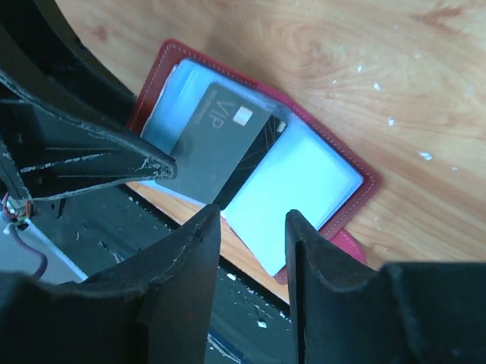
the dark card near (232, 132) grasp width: 5.1 cm.
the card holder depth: 17.6 cm.
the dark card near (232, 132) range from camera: 20.2 cm.
